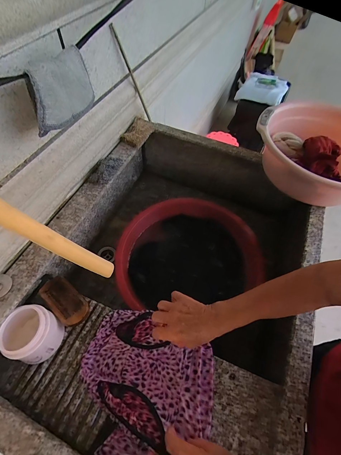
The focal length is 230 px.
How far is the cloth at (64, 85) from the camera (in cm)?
36.9
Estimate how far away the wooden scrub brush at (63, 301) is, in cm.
51.5
